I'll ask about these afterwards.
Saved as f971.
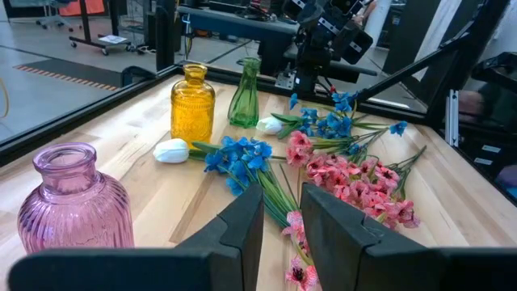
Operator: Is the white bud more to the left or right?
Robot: Left.
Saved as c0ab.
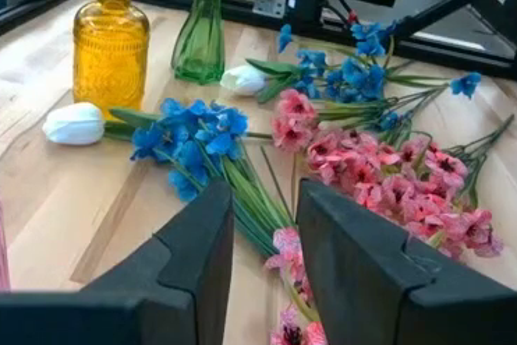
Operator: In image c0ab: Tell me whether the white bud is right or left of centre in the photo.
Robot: Left.
